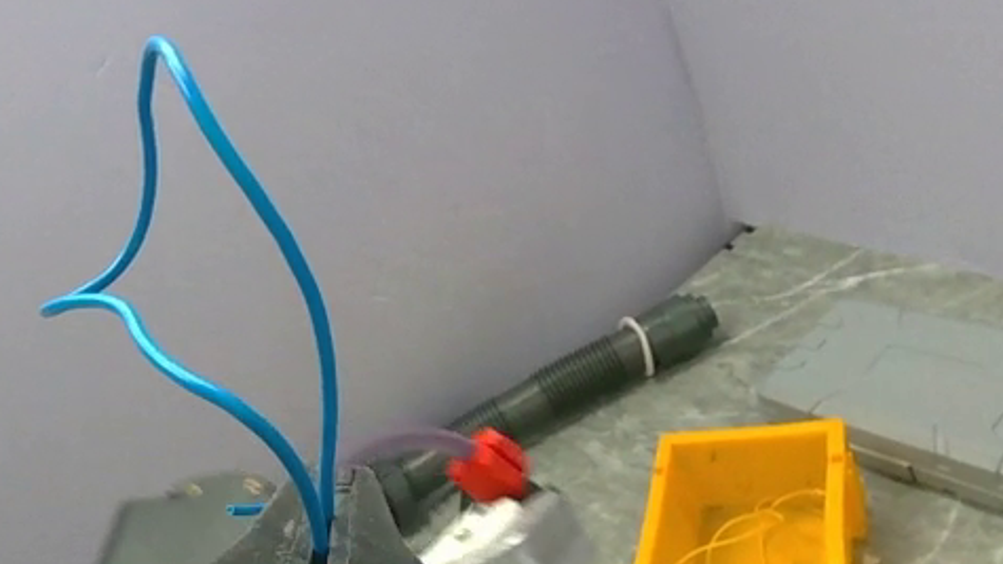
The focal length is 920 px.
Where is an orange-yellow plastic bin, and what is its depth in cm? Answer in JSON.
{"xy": [752, 535], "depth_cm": 63.5}
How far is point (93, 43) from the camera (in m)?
0.636
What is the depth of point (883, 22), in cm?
65.8
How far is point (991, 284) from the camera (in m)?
0.706
